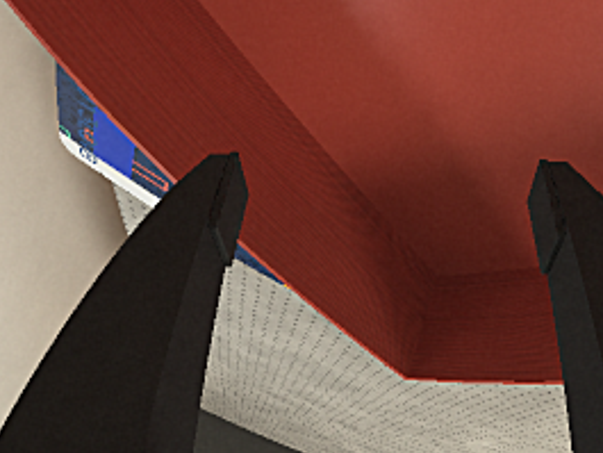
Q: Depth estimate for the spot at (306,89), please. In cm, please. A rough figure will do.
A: 22
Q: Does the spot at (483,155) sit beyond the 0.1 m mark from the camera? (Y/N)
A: Y.
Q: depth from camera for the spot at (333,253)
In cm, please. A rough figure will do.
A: 24
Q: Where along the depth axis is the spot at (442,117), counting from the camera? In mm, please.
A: 196
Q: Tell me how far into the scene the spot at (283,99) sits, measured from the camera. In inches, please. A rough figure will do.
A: 9
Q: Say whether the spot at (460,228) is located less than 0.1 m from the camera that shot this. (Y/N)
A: N.
